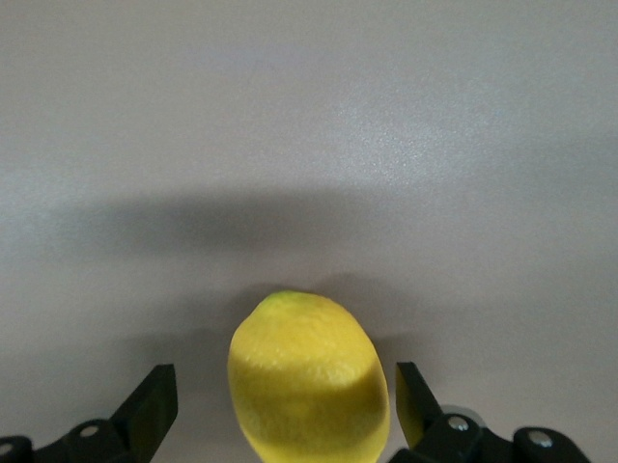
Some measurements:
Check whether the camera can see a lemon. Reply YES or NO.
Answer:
YES
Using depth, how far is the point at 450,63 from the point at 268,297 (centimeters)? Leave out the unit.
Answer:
14
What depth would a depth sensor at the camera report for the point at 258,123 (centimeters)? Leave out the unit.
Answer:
18
